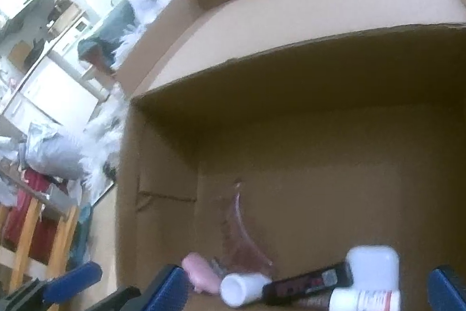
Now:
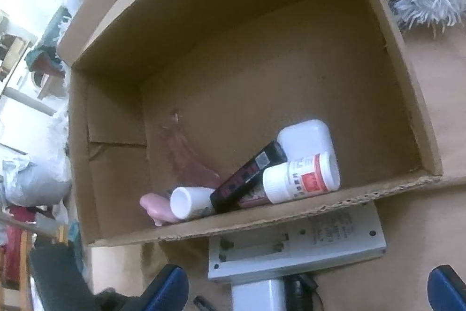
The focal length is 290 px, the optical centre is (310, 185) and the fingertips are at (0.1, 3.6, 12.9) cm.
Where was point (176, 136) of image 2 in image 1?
[235, 208]
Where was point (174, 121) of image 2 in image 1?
[235, 191]
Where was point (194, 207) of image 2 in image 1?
[246, 298]
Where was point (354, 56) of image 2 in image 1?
[442, 189]
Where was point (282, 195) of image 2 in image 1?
out of view
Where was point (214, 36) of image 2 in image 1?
[297, 114]
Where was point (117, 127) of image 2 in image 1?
[170, 178]
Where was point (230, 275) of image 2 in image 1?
out of view
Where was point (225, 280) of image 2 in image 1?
out of view
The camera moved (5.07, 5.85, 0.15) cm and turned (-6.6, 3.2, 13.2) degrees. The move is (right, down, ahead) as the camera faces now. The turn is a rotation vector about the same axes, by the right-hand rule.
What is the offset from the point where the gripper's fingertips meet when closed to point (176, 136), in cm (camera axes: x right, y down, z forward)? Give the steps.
Match in image 1: (235, 208)
Lens distortion: too large to triangulate
Depth by eye: about 27.3 cm
Right of the camera: about -13.8 cm
Down from the camera: about -5.1 cm
From the fingertips = (right, down, depth) - fingertips = (-13.8, -5.1, 27.3) - (0.1, 3.6, 12.9) = (-13.9, -8.7, 14.4) cm
Between the fingers? no
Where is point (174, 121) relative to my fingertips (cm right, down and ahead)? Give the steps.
Match in image 1: (235, 191)
Lens distortion: too large to triangulate
Depth by eye: about 27.4 cm
Right of the camera: about -14.2 cm
Down from the camera: about -6.7 cm
From the fingertips = (right, down, depth) - fingertips = (-14.2, -6.7, 27.4) - (0.1, 3.6, 12.9) = (-14.3, -10.3, 14.5) cm
Between the fingers? no
